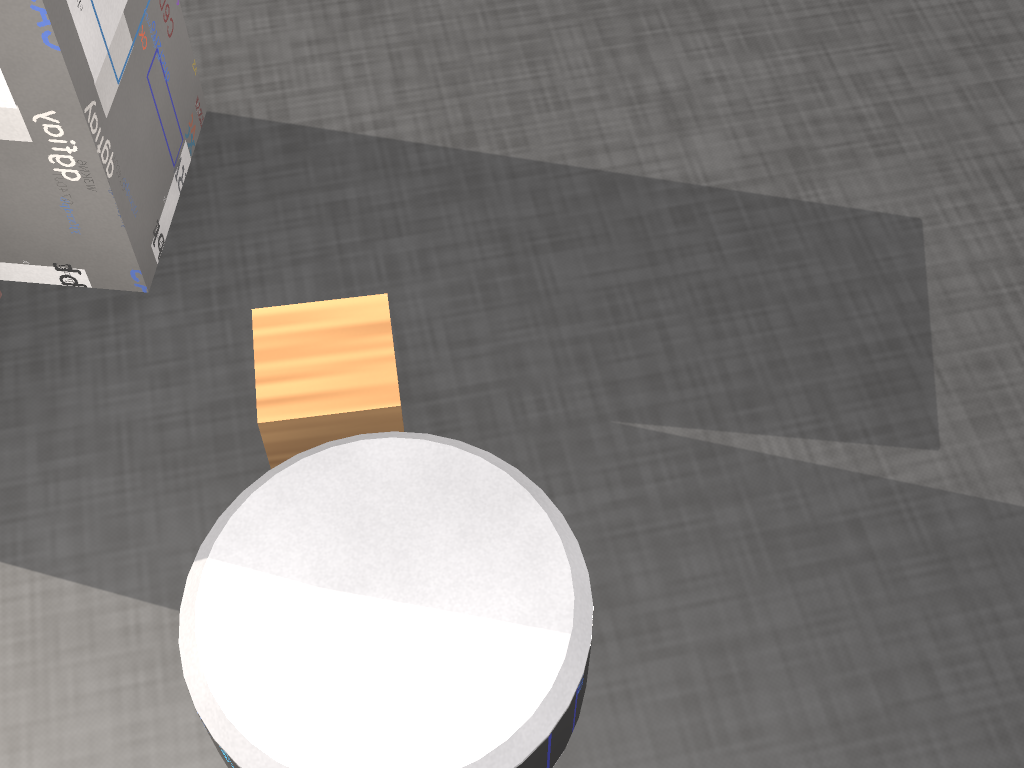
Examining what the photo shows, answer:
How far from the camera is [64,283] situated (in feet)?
1.196

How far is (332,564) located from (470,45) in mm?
197

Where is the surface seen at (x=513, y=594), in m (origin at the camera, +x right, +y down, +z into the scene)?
(0.000, 0.043, 0.278)

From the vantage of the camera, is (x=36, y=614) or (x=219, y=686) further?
(x=36, y=614)

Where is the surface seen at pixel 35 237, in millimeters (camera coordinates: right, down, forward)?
(-122, -37, 349)

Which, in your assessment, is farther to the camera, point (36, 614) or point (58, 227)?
point (58, 227)

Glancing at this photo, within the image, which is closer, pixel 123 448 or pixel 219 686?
pixel 219 686

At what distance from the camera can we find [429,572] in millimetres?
281

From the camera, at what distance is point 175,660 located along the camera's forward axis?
30.7 cm

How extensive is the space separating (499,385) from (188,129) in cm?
12.0

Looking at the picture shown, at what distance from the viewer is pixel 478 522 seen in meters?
0.287

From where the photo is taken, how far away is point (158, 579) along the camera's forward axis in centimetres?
31.8

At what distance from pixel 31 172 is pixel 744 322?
0.600 ft

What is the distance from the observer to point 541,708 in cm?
26.5

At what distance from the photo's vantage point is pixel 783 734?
298 mm

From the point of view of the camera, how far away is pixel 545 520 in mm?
287

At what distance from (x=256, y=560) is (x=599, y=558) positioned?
0.083m
